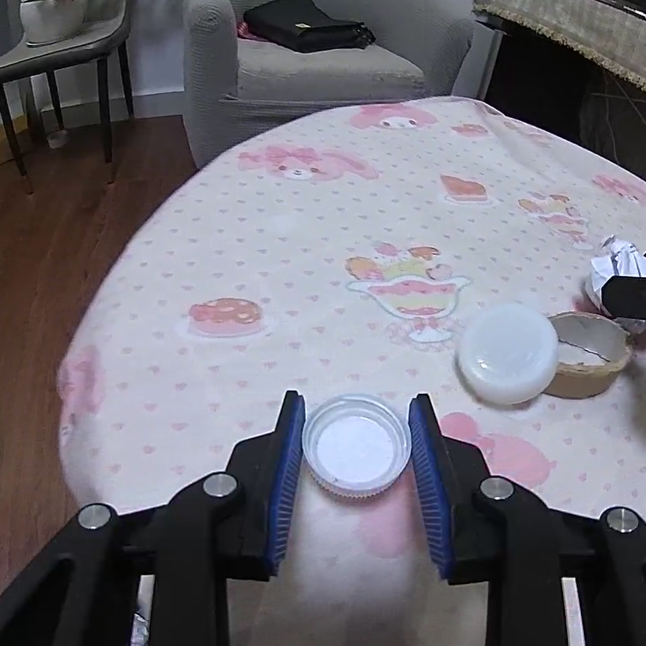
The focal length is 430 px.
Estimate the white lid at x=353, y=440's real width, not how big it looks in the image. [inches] 1.3 in wide.
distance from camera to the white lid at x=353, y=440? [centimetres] Approximately 12.5 cm.
